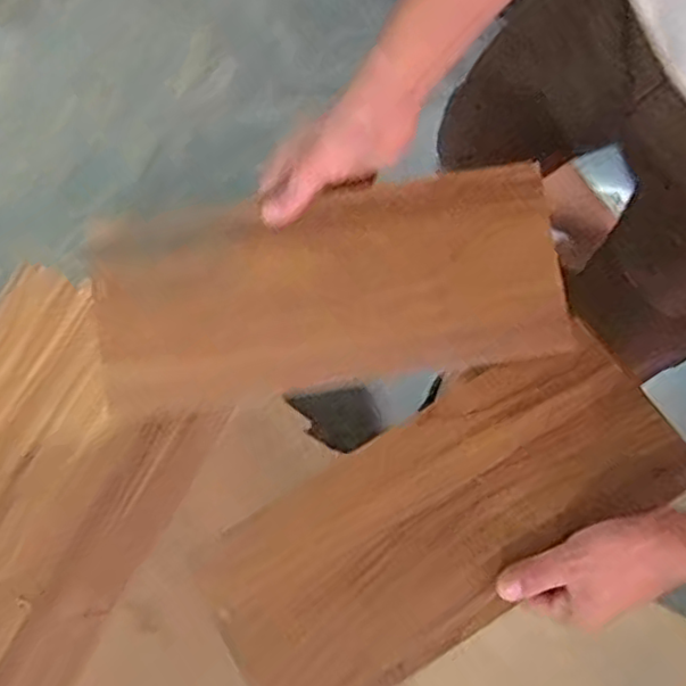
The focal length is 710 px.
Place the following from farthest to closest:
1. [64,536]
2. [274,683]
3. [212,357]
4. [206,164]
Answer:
[206,164] > [64,536] > [212,357] > [274,683]

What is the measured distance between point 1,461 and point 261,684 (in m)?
0.506

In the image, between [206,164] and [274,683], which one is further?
[206,164]

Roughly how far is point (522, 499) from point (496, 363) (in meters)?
0.100

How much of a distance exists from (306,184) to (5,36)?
1.323 metres

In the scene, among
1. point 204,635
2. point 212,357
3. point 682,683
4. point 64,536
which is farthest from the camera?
point 204,635

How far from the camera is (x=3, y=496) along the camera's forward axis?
2.653 ft

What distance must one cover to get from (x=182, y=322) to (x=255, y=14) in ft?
3.811

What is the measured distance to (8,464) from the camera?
32.33 inches

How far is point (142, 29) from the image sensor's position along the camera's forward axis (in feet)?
4.800

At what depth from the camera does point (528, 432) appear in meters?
0.534

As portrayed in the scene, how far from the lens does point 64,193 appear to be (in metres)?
1.359

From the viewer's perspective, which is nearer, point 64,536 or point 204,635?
point 64,536

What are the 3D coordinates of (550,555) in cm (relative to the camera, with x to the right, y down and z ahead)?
(13.7, 14.1, 48.7)

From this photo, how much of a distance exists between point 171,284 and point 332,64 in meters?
1.058

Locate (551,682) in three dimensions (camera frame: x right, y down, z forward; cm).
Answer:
(31.3, 51.3, 111.4)

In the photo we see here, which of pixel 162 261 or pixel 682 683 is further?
pixel 682 683

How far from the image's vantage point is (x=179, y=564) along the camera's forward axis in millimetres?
1189

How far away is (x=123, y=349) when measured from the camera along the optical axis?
513 mm

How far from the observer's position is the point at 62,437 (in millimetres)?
839

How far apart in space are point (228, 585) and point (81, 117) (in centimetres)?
115.8

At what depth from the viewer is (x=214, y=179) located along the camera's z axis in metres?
1.349

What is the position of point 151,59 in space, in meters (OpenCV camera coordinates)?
(-0.396, -0.585, 1.435)
